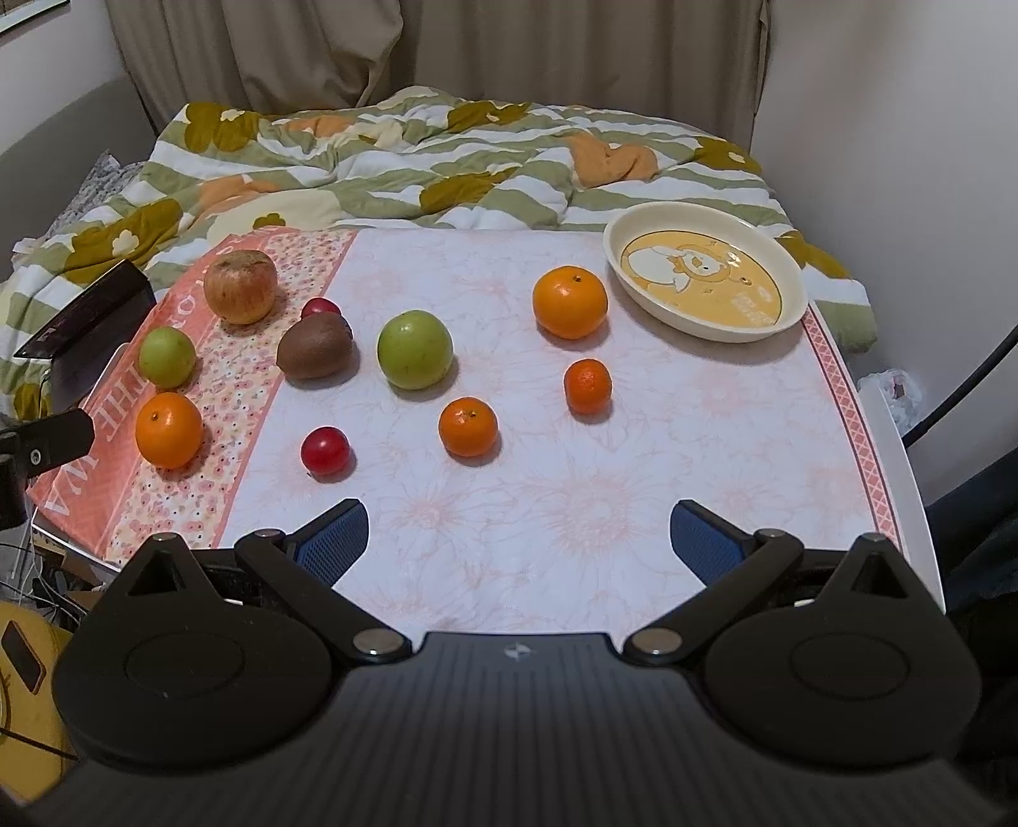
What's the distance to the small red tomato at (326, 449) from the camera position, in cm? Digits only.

28.3

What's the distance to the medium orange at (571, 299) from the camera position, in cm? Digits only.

34.5

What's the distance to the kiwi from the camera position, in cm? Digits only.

32.3

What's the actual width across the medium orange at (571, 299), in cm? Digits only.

5.7

